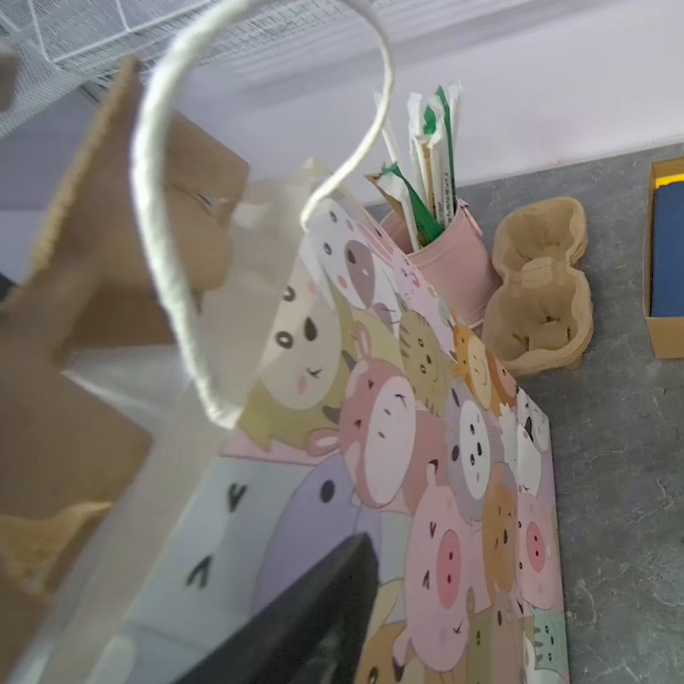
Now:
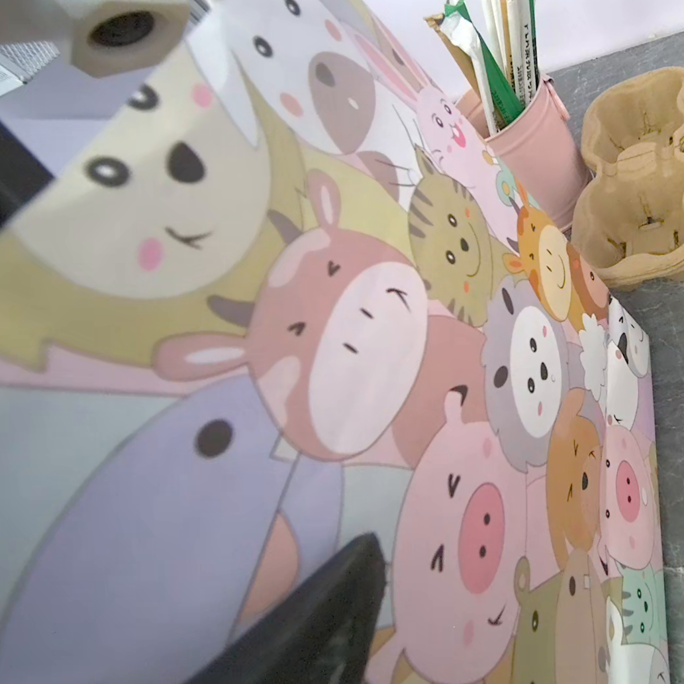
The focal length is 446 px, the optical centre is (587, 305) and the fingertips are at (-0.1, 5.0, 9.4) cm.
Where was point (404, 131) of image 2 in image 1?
[390, 284]
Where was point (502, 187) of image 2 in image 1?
[442, 313]
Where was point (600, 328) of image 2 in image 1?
[512, 414]
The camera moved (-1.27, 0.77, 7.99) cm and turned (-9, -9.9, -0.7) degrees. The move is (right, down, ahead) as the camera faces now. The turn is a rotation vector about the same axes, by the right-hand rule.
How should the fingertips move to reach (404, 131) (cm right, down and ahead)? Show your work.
In image 1: (390, 284)
Lens distortion: small, but non-square pixels can throw off triangulation
Depth ≈ 13.3 cm
Right of the camera ≈ -5.5 cm
Down from the camera ≈ -4.9 cm
From the fingertips = (right, down, depth) − fingertips = (-5.5, -4.9, 13.3) − (-0.1, 5.0, 9.4) = (-5.4, -9.9, 3.9) cm
Would closing now pinch that exact spot? no
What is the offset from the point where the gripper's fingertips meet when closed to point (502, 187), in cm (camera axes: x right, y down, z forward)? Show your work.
In image 1: (442, 313)
Lens distortion: small, but non-square pixels can throw off triangulation
Depth ≈ 18.1 cm
Right of the camera ≈ -3.5 cm
Down from the camera ≈ -4.5 cm
From the fingertips = (right, down, depth) − fingertips = (-3.5, -4.5, 18.1) − (-0.1, 5.0, 9.4) = (-3.4, -9.5, 8.7) cm
Would closing now pinch that exact spot? no
